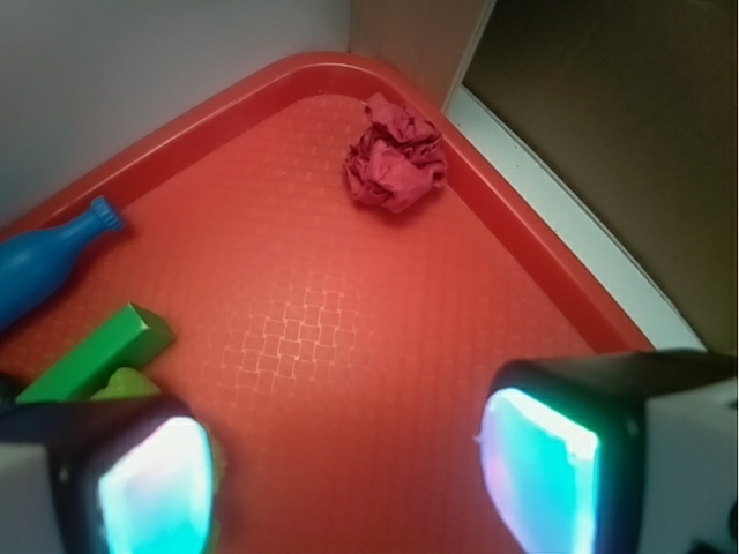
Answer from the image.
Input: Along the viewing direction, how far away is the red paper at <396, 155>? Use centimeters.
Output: Depth: 17.1 centimeters.
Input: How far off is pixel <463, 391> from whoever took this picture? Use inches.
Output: Depth: 7.1 inches.
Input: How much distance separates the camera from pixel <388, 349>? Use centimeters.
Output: The camera is 18.4 centimeters from pixel <388, 349>.
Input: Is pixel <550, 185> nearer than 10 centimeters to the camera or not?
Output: no
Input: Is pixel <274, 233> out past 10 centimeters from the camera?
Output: yes
